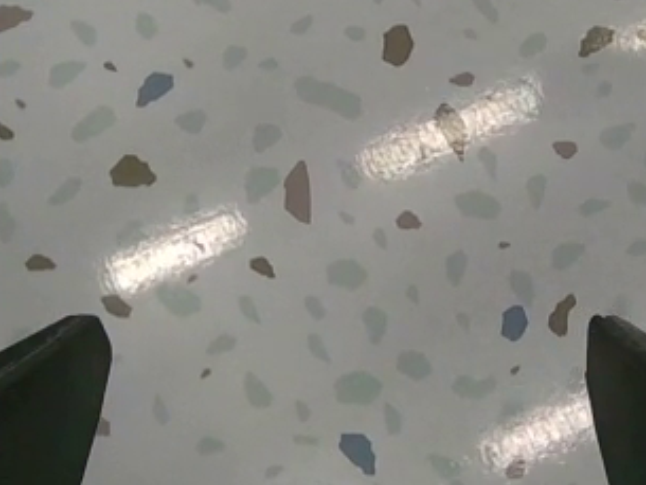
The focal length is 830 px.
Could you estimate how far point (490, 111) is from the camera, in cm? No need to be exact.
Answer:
Approximately 37cm.
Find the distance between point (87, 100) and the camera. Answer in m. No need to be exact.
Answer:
Approximately 0.37m.
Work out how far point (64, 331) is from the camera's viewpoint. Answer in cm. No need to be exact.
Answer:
Approximately 14cm.
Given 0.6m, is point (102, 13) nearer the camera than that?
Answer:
Yep.
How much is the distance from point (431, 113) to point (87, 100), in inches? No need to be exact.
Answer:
Approximately 6in.
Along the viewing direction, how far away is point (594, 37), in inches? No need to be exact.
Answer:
Approximately 14in.
